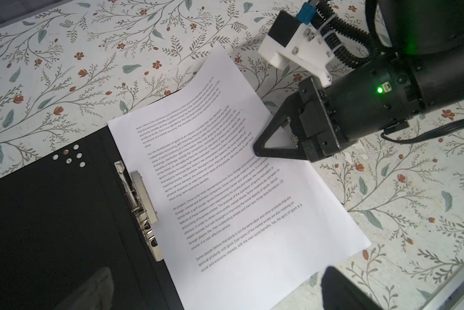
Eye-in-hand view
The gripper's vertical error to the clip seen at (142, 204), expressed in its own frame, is 7.8 cm down.
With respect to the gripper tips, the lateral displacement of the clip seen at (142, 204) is 8.8 cm left.
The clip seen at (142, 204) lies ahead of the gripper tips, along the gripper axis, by 15.0 cm.
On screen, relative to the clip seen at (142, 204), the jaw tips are lower.
